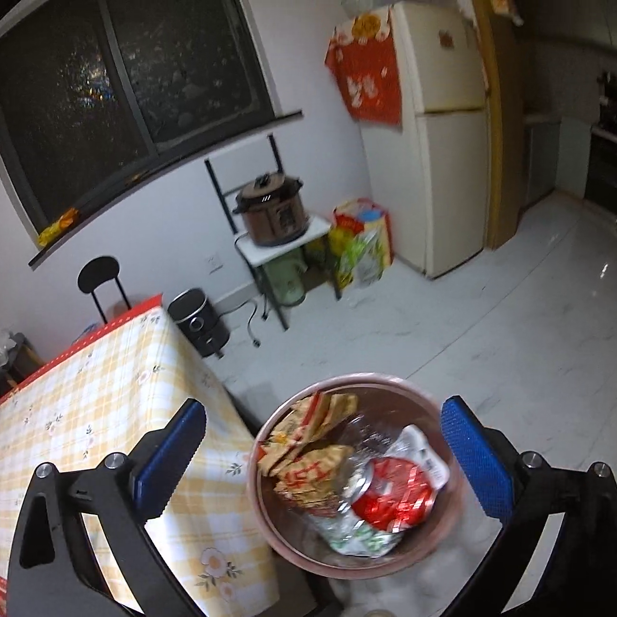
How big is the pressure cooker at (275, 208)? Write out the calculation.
Real span ≈ 25.4 cm
Opposite edges: (240, 214), (302, 204)
Span in pixels = √((302 − 240)² + (214 − 204)²) = 63 px
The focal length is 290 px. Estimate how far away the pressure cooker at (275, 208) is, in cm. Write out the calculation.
Depth = focal length × real span ÷ span in pixels = 290 × 25.4 ÷ 63 = 116.9 cm
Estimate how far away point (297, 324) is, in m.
1.478
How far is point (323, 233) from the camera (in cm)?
123.3
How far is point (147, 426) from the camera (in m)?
0.308
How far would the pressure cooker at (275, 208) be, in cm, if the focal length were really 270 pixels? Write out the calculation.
Depth = focal length × real span ÷ span in pixels = 270 × 25.4 ÷ 63 = 108.9 cm
